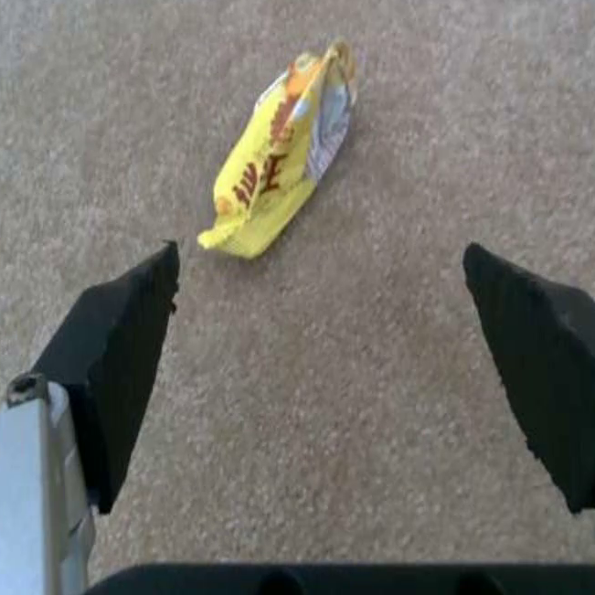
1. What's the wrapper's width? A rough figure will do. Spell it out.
Five centimetres
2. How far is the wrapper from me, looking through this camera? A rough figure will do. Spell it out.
Twenty-two centimetres
